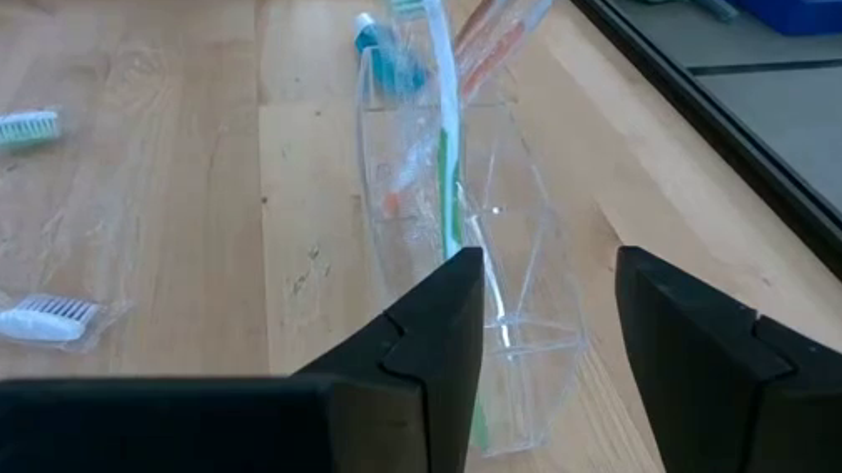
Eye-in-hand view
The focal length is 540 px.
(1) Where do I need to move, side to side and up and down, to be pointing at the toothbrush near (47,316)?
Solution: 19.1cm left / 7.3cm down
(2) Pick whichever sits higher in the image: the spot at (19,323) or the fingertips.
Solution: the fingertips
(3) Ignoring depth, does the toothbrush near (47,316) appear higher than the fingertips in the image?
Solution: no
